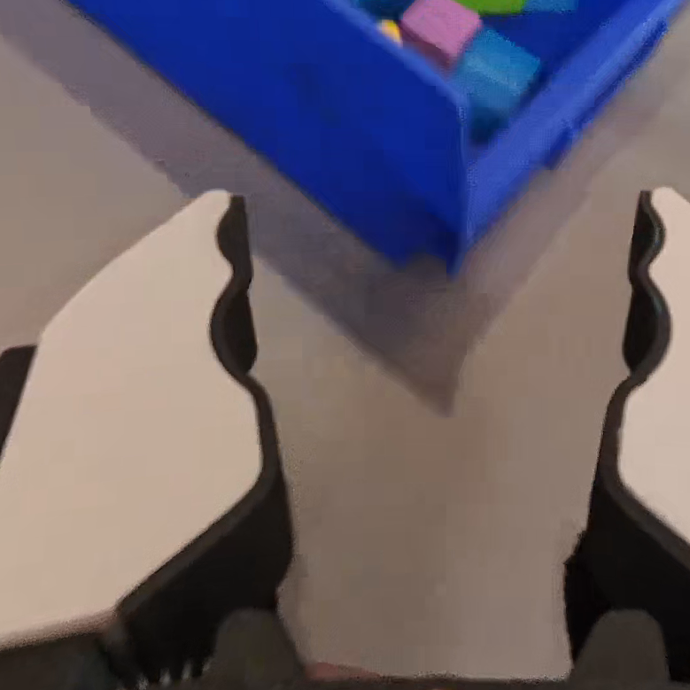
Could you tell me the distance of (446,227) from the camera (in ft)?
0.660

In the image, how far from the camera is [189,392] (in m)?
0.087

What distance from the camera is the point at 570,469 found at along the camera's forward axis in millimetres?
229

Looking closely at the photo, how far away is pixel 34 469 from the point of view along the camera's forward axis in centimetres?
8.1

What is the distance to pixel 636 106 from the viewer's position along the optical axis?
292 mm

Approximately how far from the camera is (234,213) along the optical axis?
120mm

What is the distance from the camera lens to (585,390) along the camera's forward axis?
24.0cm

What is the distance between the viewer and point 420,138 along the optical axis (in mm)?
175

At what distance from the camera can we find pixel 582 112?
9.46 inches
